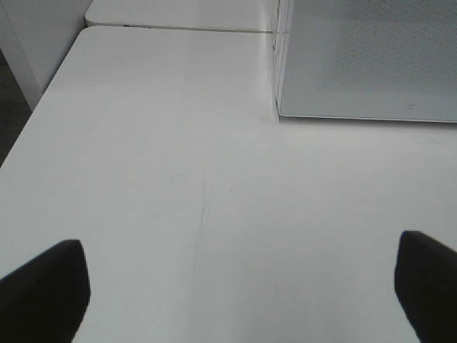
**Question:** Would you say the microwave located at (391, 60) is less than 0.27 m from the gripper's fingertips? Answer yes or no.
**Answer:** No.

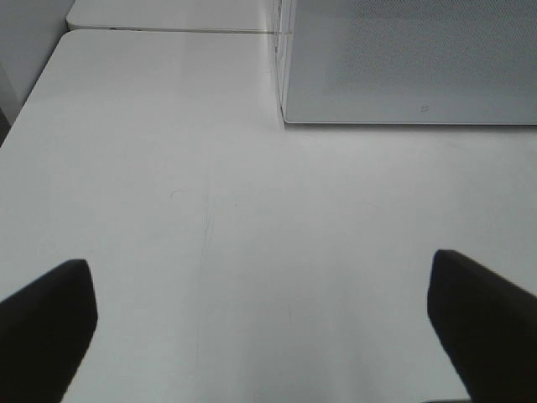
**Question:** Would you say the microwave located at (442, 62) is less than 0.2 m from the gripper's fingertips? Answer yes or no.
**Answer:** No.

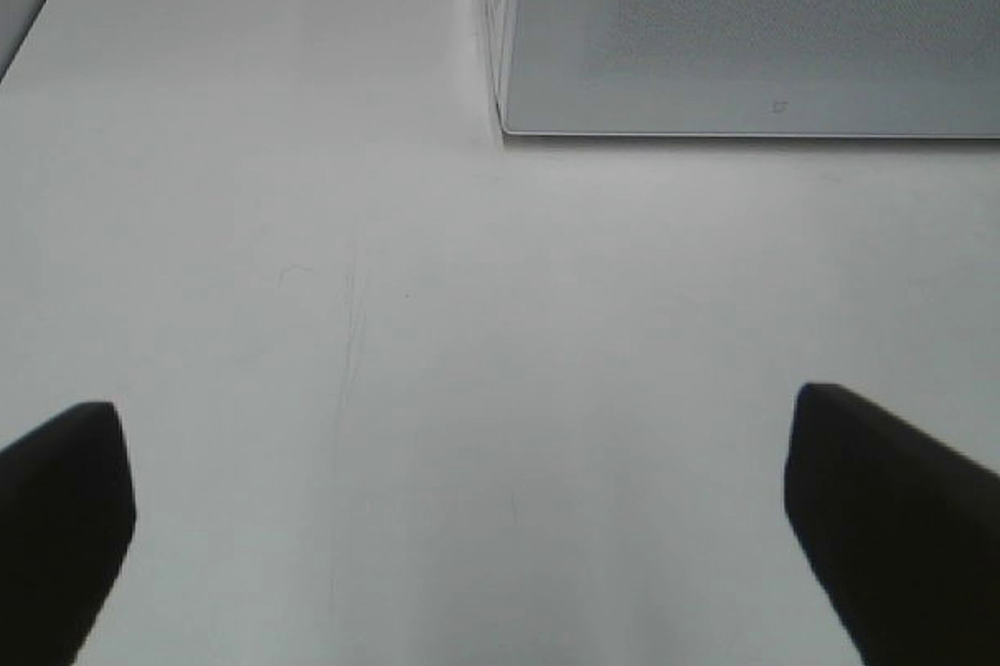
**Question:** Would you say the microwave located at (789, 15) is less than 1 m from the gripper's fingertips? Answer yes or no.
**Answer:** Yes.

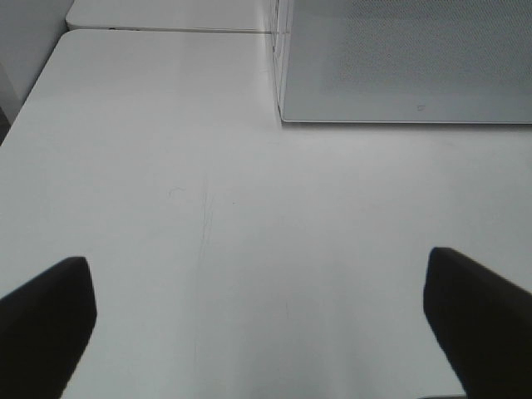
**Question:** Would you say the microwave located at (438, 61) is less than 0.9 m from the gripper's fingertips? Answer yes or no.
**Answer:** Yes.

